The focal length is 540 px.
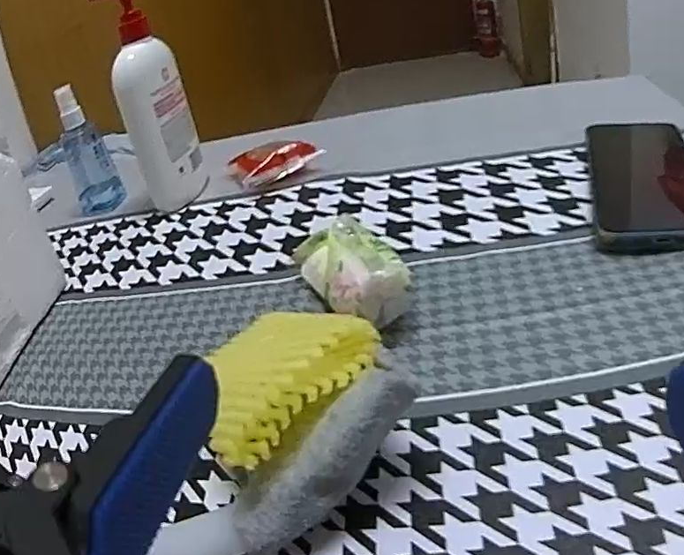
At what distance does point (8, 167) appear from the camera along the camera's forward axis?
1.087 feet

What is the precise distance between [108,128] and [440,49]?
9.221ft

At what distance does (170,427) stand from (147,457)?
0.01 meters

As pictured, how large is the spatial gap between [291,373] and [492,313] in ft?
0.41

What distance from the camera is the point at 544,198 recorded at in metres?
0.34

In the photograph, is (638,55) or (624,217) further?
(638,55)

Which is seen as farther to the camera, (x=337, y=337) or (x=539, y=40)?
(x=539, y=40)

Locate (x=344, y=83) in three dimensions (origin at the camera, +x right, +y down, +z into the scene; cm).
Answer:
(-0.6, -132.2, 355.5)

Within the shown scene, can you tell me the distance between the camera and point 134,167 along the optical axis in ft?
1.96

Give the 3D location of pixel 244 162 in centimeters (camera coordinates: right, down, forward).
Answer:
(-8.8, -9.8, 46.5)

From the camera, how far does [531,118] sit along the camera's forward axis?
44.8 cm

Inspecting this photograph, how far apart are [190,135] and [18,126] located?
149.4 centimetres

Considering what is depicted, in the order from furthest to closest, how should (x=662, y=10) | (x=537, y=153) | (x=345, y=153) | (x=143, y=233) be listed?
1. (x=662, y=10)
2. (x=345, y=153)
3. (x=143, y=233)
4. (x=537, y=153)

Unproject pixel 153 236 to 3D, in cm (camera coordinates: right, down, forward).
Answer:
(-15.7, -3.0, 43.0)

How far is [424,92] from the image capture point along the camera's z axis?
3024 millimetres

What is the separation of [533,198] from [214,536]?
27.9 centimetres

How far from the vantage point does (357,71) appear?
3747mm

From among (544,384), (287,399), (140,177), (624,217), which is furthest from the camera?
(140,177)

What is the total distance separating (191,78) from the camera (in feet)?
5.33

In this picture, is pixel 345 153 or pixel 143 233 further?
pixel 345 153

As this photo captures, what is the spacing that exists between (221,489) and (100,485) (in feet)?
0.49

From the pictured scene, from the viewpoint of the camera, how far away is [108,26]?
4.473ft

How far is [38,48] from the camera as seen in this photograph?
4.686ft
